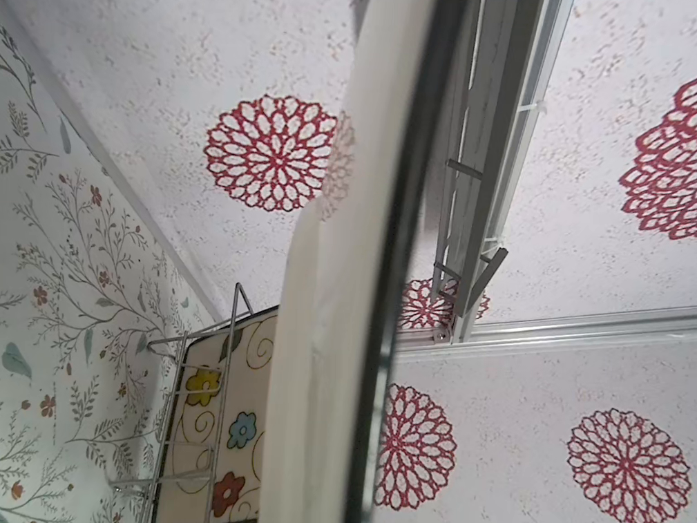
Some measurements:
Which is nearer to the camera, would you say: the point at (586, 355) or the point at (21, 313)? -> point at (21, 313)
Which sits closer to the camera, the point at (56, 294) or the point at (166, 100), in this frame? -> point at (56, 294)
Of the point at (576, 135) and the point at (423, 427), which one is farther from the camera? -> point at (423, 427)
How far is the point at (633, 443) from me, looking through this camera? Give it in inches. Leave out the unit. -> 31.8
